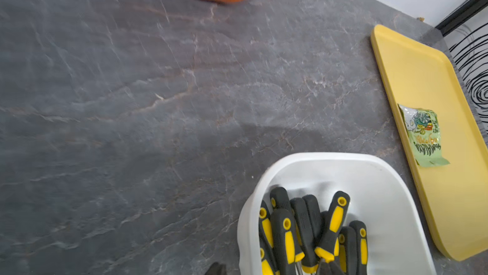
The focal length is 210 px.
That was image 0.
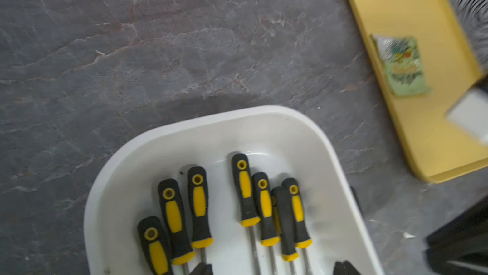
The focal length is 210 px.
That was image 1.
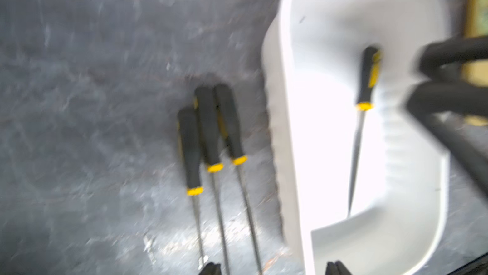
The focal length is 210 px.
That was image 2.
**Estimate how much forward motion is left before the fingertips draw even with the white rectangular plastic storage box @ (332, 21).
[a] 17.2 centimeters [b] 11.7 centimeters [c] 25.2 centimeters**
a

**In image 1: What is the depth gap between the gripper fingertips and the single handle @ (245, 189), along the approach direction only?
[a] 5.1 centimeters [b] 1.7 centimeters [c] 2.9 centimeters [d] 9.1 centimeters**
d

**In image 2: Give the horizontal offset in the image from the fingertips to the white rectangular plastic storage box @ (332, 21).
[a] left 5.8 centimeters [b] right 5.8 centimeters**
b

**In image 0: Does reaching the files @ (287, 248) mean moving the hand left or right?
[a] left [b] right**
b

